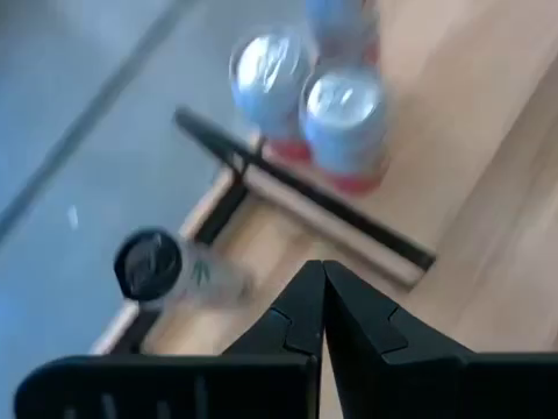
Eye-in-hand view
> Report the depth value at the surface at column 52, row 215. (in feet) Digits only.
5.2
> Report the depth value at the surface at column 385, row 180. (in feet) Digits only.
1.2
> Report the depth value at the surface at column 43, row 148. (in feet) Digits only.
5.6
